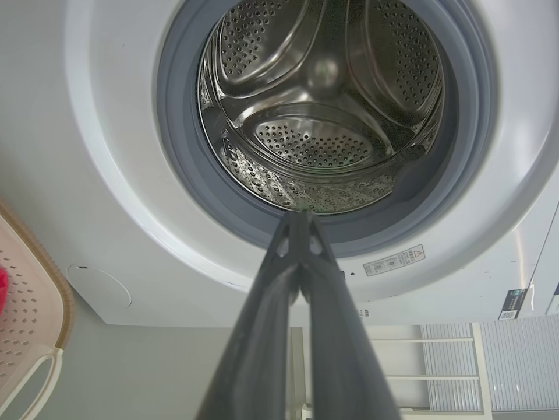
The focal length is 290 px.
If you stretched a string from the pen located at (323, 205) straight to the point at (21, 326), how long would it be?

I don't see any pen in this image.

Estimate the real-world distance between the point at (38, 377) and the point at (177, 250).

21.2 cm or so.

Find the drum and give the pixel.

(318, 111)

